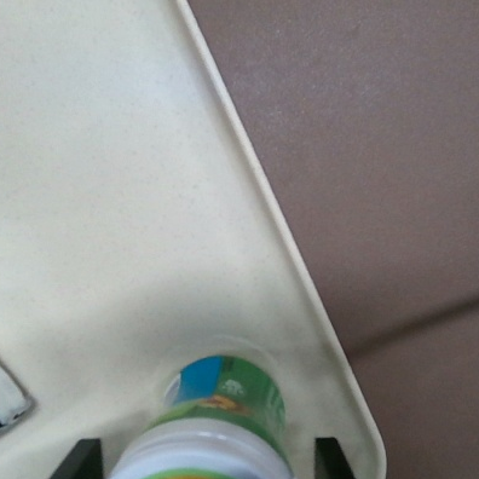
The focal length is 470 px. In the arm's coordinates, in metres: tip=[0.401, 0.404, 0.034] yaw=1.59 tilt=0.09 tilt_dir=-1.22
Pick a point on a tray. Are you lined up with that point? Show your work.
Tray: at (103, 230)
Spot straight below the gripper: (211, 451)
Error right in the picture ≈ -0.048 m
Error up in the picture ≈ 0.073 m
Picture right, in the arm's axes = (cos(yaw), sin(yaw)) = (cos(1.59), sin(1.59)) = (-0.019, 1.000)
Picture up, in the arm's axes = (-sin(yaw), cos(yaw)) = (-1.000, -0.019)
Move = error right * picture right + error up * picture up = -0.048 * (-0.019, 1.000) + 0.073 * (-1.000, -0.019) = (-0.072, -0.049) m
Target = tip + move = (0.401, 0.404) + (-0.072, -0.049) = (0.329, 0.355) m
Length of the move = sqrt((-0.072)^2 + (-0.049)^2) = 0.087 m
Lined up (within 0.02 m)? 0.087 >= 0.02, so no
